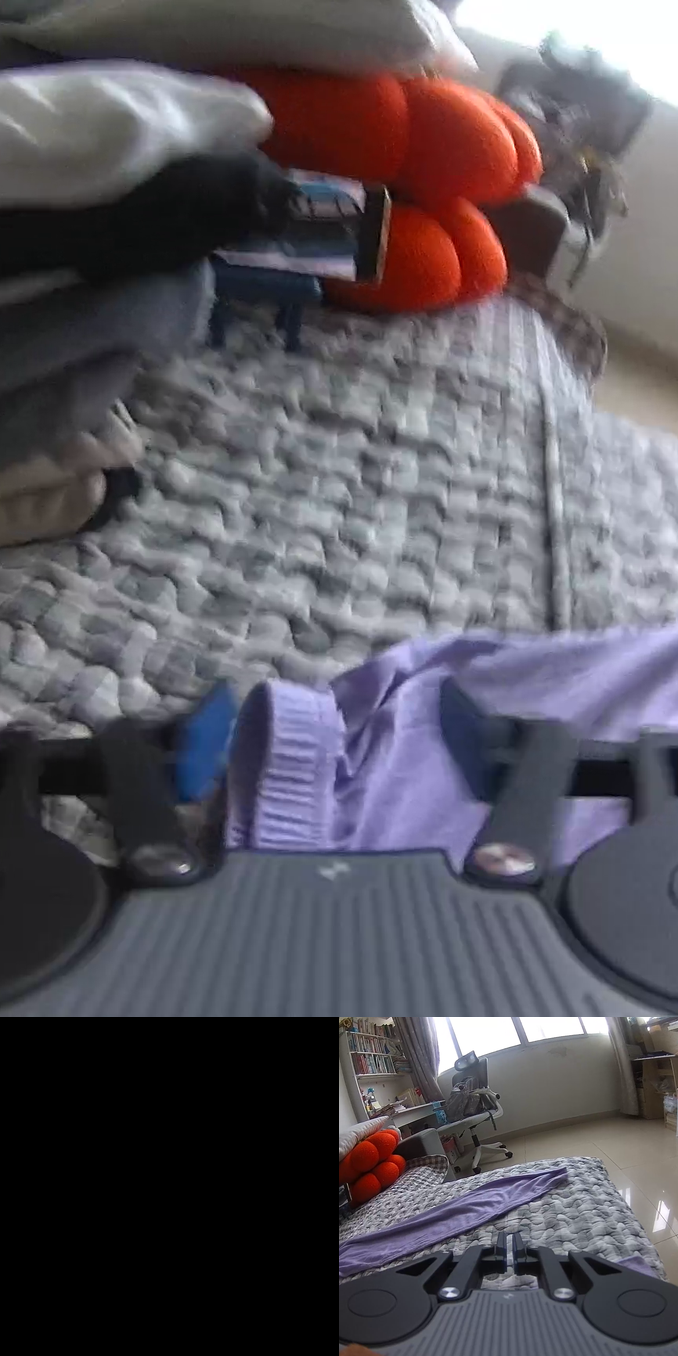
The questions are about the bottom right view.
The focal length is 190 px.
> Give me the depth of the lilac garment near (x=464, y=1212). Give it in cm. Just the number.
30.5
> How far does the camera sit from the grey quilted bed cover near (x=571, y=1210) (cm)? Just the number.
24.3
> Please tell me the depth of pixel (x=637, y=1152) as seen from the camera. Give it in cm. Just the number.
113.5
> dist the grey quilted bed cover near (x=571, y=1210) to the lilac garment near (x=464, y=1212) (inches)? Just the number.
6.5
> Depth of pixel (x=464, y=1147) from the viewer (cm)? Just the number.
226.0
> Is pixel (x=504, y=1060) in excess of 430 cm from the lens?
no
